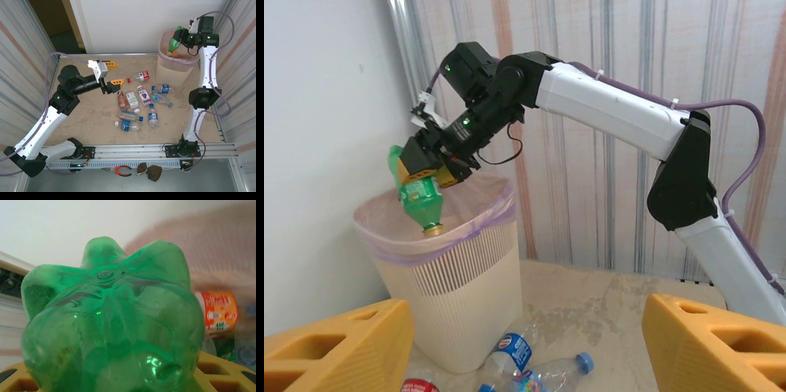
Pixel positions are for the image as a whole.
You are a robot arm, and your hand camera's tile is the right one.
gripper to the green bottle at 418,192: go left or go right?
left
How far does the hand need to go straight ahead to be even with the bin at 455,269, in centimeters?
30.7 centimeters
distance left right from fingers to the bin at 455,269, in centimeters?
left: 10.1 centimeters
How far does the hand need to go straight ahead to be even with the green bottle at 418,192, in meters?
0.359 meters
